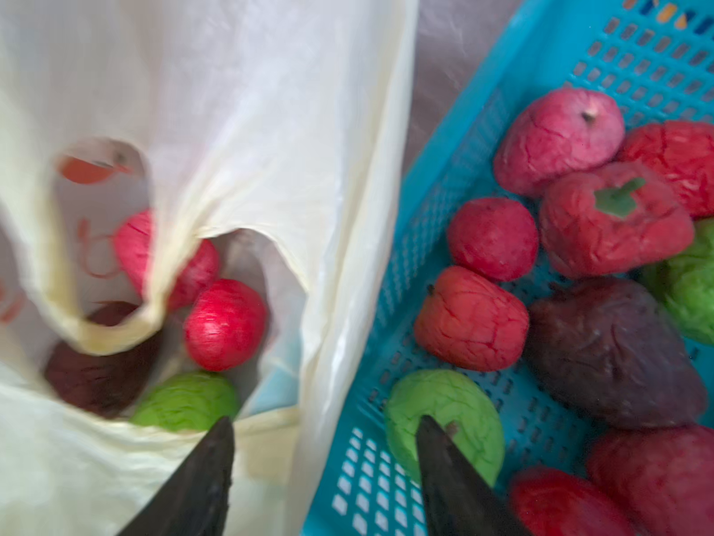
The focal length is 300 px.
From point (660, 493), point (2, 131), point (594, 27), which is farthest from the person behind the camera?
point (594, 27)

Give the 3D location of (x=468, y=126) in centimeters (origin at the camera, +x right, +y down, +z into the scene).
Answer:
(5.4, -6.6, 15.6)

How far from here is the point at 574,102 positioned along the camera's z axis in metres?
0.208

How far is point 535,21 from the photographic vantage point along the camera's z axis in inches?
7.05

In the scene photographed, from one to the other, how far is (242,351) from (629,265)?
239 millimetres

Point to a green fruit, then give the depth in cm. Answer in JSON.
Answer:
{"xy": [189, 401], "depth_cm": 17.0}

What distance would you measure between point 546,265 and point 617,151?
0.264ft

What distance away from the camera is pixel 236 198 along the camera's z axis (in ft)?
0.435

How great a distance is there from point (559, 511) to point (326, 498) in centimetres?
12.6

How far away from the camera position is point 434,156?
0.464ft

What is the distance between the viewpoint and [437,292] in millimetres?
193

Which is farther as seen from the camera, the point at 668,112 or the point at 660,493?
the point at 668,112

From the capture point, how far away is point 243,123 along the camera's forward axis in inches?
4.67

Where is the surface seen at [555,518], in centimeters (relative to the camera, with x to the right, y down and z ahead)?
(10.0, 11.9, 16.7)

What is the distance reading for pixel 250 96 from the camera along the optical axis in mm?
115

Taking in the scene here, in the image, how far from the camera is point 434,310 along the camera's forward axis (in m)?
0.187

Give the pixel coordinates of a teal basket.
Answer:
[417, 232]

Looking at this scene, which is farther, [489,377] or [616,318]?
[489,377]

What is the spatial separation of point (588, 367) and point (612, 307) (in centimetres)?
3.3
